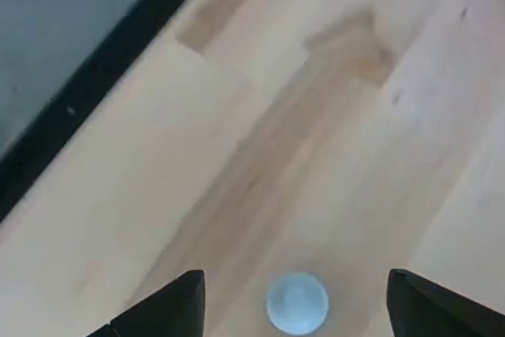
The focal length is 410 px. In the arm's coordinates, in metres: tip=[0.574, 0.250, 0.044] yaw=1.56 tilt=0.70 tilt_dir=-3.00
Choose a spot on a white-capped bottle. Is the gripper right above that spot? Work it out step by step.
White-capped bottle: at (298, 304)
Where the gripper would land: (304, 294)
Error right in the picture ~ -0.002 m
Error up in the picture ~ -0.003 m
Picture right, in the arm's axes = (cos(yaw), sin(yaw)) = (cos(1.56), sin(1.56)) = (0.011, 1.000)
Picture up, in the arm's axes = (-sin(yaw), cos(yaw)) = (-1.000, 0.011)
Move = error right * picture right + error up * picture up = -0.002 * (0.011, 1.000) + (-0.003) * (-1.000, 0.011) = (0.003, -0.002) m
Target = tip + move = (0.574, 0.250) + (0.003, -0.002) = (0.577, 0.248) m
Length of the move = sqrt(0.003**2 + (-0.002)**2) = 0.004 m
Lined up (within 0.02 m)? 0.004 < 0.02, so yes
